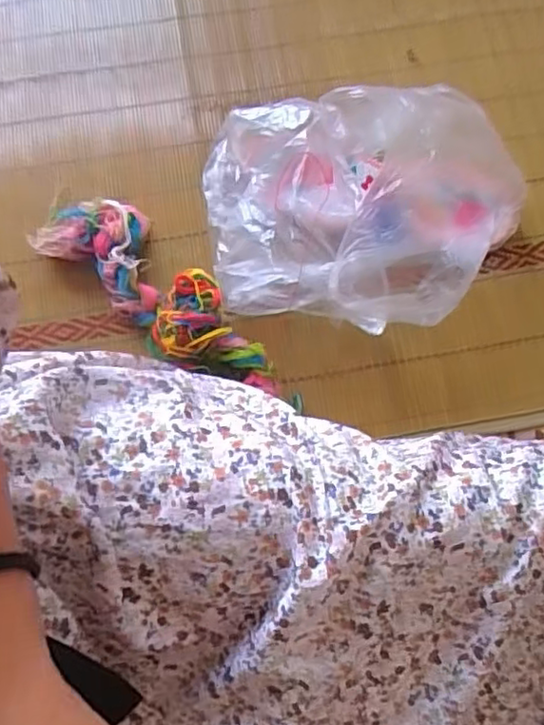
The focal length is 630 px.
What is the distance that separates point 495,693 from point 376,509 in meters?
0.20

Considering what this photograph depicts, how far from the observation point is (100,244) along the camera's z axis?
539 millimetres

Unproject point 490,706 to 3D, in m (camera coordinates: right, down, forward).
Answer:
(0.163, 0.257, 0.459)

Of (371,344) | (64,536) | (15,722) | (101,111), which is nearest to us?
(15,722)

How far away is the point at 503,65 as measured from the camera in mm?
619

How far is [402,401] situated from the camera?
53.0cm

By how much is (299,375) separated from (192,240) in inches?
6.21

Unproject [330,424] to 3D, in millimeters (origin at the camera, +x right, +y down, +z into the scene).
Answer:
(44, 47, 470)

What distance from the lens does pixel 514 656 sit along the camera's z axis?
1.501 feet

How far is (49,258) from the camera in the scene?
575 mm

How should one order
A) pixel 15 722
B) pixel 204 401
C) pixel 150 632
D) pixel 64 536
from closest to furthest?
1. pixel 15 722
2. pixel 64 536
3. pixel 150 632
4. pixel 204 401

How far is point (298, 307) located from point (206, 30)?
319 mm

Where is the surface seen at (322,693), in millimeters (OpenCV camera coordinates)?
(33, 217, 407)

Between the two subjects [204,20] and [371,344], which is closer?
[371,344]

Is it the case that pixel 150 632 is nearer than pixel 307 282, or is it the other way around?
pixel 150 632

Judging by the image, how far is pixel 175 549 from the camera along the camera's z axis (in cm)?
39.9

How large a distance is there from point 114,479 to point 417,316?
0.26 m

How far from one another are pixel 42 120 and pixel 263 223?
0.29m

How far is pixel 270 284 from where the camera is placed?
21.40 inches

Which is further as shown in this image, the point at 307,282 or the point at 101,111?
the point at 101,111

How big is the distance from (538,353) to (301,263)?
8.86 inches

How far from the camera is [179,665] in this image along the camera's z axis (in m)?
0.45

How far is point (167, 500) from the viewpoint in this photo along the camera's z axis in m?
0.40
